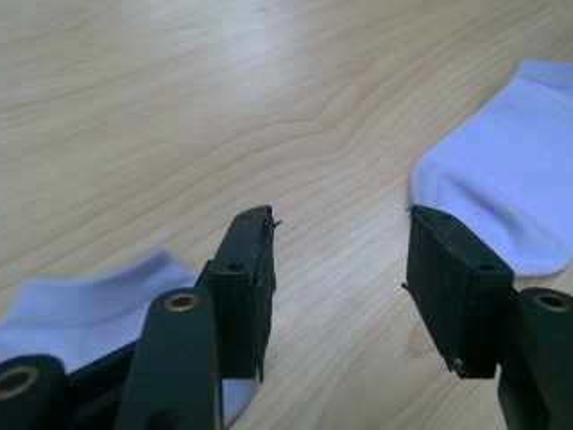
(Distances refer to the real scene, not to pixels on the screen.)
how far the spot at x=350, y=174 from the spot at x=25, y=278 5.9 inches
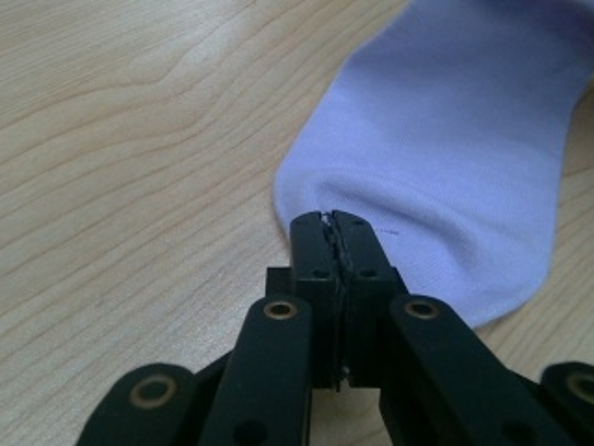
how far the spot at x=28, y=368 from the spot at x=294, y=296 2.9 inches
